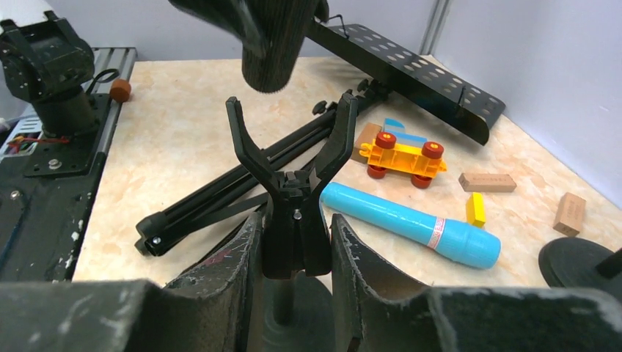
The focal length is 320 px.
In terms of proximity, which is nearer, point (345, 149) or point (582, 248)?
point (345, 149)

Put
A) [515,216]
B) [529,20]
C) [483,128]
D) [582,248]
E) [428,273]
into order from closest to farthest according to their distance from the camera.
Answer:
1. [428,273]
2. [582,248]
3. [515,216]
4. [483,128]
5. [529,20]

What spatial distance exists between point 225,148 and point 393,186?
25.2 centimetres

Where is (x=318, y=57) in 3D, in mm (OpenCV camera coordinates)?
(17, -283, 743)

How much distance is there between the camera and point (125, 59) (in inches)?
25.57

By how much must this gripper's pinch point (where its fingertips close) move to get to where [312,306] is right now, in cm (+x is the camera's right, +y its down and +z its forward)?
(0.5, 9.9, 14.7)

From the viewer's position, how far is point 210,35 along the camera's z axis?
0.706m

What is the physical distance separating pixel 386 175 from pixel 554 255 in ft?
0.729

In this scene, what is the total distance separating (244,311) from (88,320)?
0.129 feet

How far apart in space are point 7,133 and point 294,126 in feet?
1.369

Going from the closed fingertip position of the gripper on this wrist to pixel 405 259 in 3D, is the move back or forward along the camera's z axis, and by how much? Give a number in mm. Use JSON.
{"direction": "forward", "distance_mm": 213}

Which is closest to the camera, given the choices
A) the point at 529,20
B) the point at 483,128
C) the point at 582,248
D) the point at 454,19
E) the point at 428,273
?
the point at 428,273

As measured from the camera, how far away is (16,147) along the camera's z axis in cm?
42.3

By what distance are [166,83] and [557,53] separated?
709mm

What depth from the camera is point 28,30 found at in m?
0.353

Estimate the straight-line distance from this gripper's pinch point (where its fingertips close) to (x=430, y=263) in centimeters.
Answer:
26.5

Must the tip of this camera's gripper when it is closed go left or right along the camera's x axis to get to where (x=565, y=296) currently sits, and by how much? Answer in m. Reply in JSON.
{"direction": "right", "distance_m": 0.031}

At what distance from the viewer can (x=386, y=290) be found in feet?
0.227

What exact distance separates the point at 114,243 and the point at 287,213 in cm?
30.1

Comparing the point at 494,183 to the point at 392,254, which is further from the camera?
the point at 494,183

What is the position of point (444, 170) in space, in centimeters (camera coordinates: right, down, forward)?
(18.3, -1.1, 43.5)

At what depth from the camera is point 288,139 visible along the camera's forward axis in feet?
1.338

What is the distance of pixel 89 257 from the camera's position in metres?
0.326

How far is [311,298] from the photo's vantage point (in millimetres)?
302

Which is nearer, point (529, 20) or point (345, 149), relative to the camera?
point (345, 149)

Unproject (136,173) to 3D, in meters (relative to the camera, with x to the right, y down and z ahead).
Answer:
(-0.233, -0.006, 0.420)

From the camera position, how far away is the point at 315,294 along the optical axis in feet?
1.001
